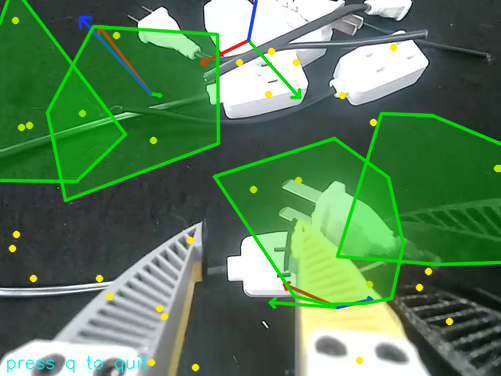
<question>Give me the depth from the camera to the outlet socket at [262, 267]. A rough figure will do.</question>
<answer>0.16 m</answer>
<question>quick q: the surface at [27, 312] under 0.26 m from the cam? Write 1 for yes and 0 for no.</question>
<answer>1</answer>
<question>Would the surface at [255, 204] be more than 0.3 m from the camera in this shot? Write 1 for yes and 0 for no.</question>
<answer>0</answer>
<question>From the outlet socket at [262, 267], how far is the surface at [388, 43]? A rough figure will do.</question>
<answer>0.15 m</answer>
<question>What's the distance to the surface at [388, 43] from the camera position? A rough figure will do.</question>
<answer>0.22 m</answer>
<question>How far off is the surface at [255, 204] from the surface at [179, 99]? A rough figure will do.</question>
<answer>0.08 m</answer>
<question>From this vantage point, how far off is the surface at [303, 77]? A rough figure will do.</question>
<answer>0.20 m</answer>
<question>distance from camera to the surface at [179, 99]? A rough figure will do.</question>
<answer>0.21 m</answer>
